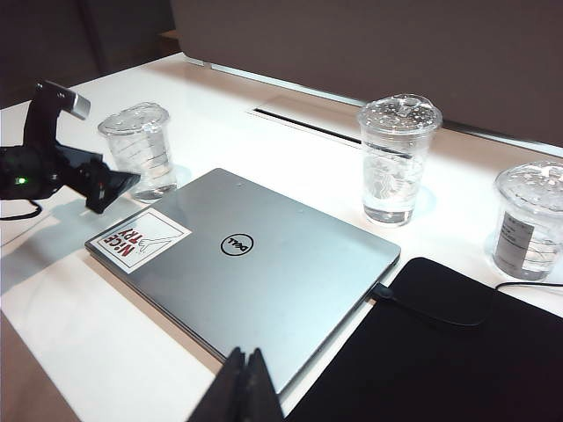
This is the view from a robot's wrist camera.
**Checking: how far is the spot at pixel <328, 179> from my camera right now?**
~63.0 cm

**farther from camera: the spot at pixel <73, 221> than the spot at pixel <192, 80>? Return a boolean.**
false

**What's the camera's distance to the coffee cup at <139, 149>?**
~54.6 cm

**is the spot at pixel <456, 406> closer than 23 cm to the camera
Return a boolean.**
false

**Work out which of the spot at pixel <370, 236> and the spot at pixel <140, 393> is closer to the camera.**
the spot at pixel <140, 393>

